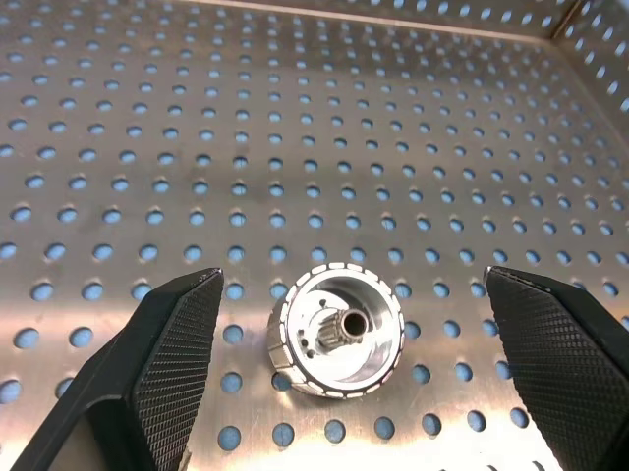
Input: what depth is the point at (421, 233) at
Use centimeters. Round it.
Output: 24 centimeters
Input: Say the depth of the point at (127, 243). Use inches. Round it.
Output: 8 inches
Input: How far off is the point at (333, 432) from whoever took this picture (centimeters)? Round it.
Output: 17 centimeters
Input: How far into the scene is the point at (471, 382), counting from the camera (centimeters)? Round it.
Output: 19 centimeters
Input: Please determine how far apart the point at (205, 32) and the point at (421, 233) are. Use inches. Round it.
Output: 9 inches
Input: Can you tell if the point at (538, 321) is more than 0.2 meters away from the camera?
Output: No
